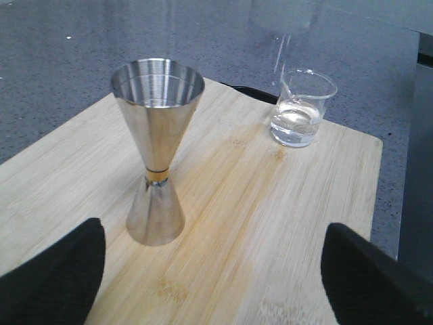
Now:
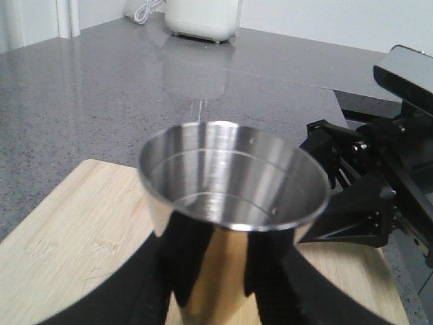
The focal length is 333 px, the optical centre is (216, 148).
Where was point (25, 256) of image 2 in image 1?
[107, 115]
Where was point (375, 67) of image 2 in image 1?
out of view
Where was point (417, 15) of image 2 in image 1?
out of view
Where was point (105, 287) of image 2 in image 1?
on the gripper
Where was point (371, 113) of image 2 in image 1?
out of view
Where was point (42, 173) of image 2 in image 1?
hidden
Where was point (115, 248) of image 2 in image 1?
hidden
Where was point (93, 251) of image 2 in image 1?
hidden
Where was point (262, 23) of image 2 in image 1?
out of view
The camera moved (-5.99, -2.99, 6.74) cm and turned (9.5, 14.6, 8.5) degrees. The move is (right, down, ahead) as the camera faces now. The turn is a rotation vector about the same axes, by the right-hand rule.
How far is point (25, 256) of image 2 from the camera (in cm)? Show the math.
Match in image 1: (107, 115)
Lens distortion: small
Corrected for the turn = (107, 115) rotated by (-9.5, -14.6, -8.5) degrees = (2, 195)
Shift in y = 195 - 256 = -61 px
Pixels from centre = 195 - 148 = 47 px
Depth = (focal length * move down - pixels from centre * move ahead) / shift = (333 * (-2.99) - 47 * 6.74) / (-61) = (-995.67 - 316.78) / (-61) = -1312.45 / (-61) = 21.5 cm
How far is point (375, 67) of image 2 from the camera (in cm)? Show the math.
Match in image 1: out of view, so can't triangulate
Depth ≈ 23.4 cm
